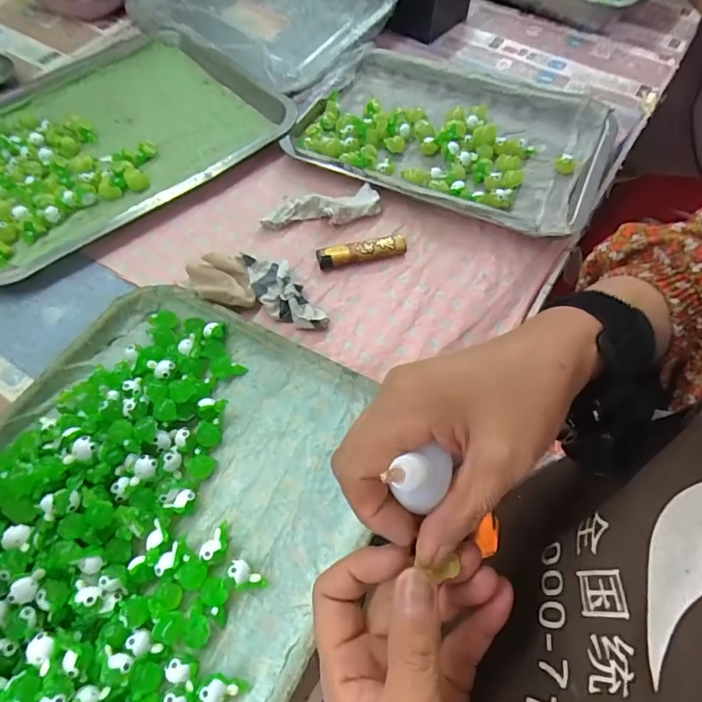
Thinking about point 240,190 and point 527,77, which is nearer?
point 240,190

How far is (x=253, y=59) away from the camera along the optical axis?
21.20 inches

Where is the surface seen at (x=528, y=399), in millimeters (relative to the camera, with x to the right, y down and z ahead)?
(80, 22, 215)

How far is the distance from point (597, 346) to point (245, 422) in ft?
0.770

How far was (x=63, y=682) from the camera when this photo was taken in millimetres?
250

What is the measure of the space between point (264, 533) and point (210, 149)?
0.390 meters

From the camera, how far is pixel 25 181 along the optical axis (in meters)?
0.460

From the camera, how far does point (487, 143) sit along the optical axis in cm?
48.1

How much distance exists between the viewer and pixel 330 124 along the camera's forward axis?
0.507 meters

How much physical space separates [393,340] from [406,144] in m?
0.234

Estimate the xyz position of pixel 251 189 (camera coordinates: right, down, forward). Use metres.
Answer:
(-0.098, -0.159, 0.474)

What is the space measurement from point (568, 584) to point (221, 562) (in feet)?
0.652

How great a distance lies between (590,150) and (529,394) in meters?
0.386

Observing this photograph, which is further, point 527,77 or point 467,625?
point 527,77

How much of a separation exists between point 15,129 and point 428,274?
463 millimetres

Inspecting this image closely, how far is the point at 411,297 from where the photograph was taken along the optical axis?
1.353ft

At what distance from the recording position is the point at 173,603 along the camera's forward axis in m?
0.280

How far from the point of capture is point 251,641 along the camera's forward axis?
0.279m

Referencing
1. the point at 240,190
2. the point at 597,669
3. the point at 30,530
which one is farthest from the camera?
the point at 240,190

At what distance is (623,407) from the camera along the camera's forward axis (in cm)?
26.8

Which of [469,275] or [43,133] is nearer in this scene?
[469,275]

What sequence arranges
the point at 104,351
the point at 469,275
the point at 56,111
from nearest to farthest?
the point at 104,351 → the point at 469,275 → the point at 56,111

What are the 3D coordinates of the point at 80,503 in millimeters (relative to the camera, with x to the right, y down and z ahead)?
(-166, 94, 294)
